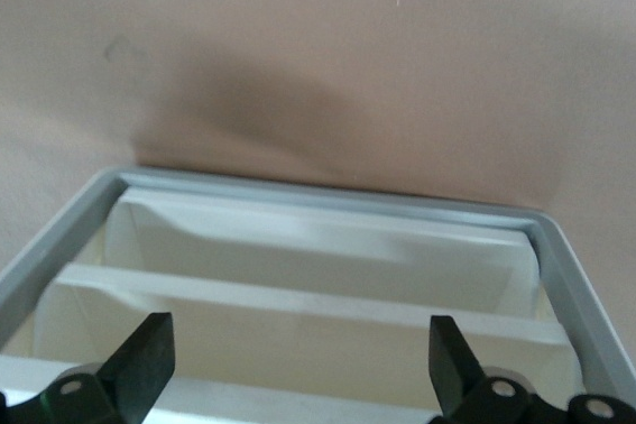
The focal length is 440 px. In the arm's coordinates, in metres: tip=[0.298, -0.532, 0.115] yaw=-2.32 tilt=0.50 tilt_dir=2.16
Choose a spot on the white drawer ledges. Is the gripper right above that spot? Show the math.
White drawer ledges: pixel (303, 295)
Where the gripper would land: (335, 166)
Offset right in the image ≈ -0.007 m
Offset up in the image ≈ -0.022 m
Image right, in the arm's axes = (cos(yaw), sin(yaw)) = (cos(-2.32), sin(-2.32)) = (-0.681, -0.732)
Image up, in the arm's axes = (-sin(yaw), cos(yaw)) = (0.732, -0.681)
Move = offset right × image right + offset up × image up = -0.007 × (-0.681, -0.732) + (-0.022) × (0.732, -0.681) = (-0.011, 0.020) m
New position = tip + move = (0.298, -0.532) + (-0.011, 0.020) = (0.287, -0.512) m
Distance to move = √((-0.011)² + 0.020²) = 0.023 m
Lined up (within 0.02 m)? 0.023 ≥ 0.02, so no
